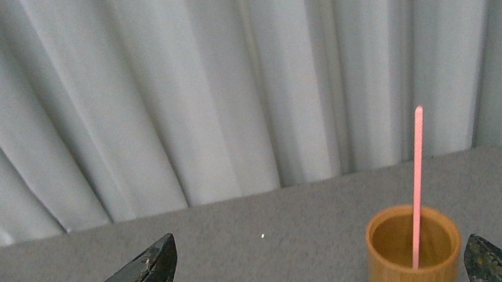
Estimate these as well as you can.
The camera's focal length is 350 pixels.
For the fingers to line up with the pink chopstick, the hand should shift 117 millimeters right.
Moving straight along its axis, the tool tip reaches the level of the pink chopstick after 232 millimeters.
